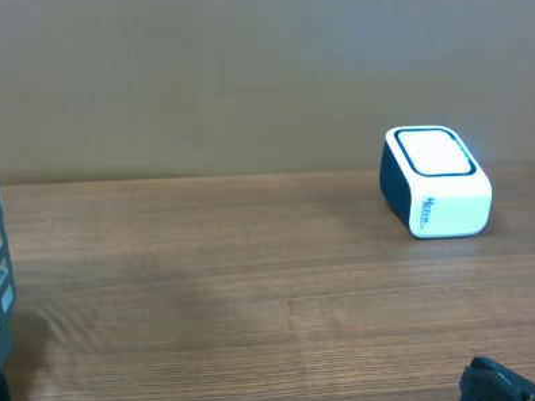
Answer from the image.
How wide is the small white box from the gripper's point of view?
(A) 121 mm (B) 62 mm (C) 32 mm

(A) 121 mm

